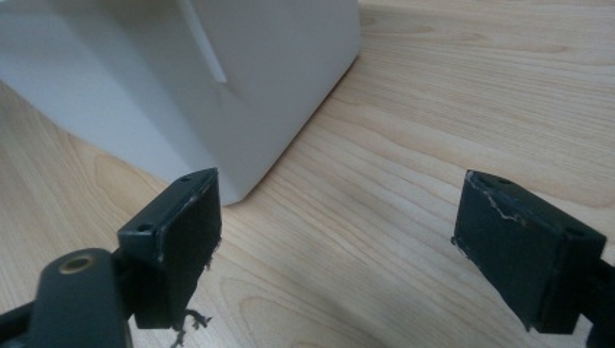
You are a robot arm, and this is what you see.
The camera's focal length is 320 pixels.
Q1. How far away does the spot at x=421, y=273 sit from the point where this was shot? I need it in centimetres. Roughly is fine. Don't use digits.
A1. thirteen centimetres

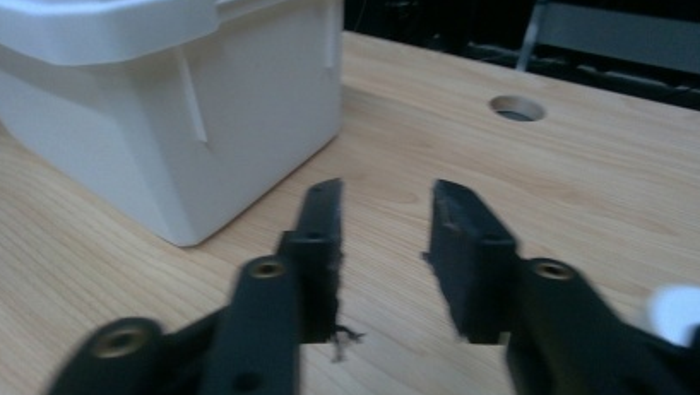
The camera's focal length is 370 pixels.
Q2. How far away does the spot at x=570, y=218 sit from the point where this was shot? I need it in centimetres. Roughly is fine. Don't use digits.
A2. twenty-four centimetres

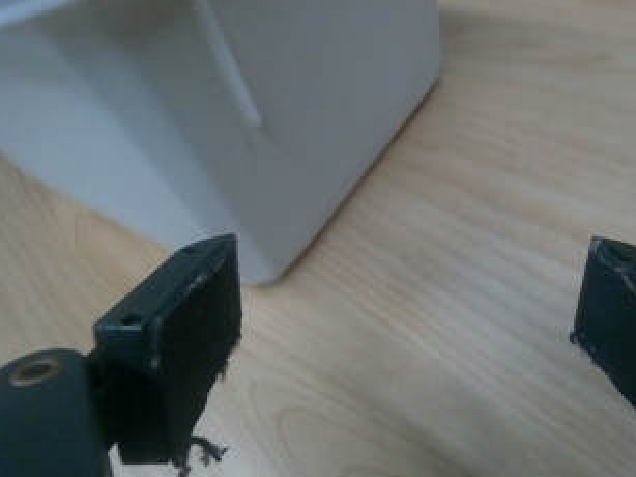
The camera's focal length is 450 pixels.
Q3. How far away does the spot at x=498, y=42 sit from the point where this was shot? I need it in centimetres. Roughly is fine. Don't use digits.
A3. twenty-five centimetres

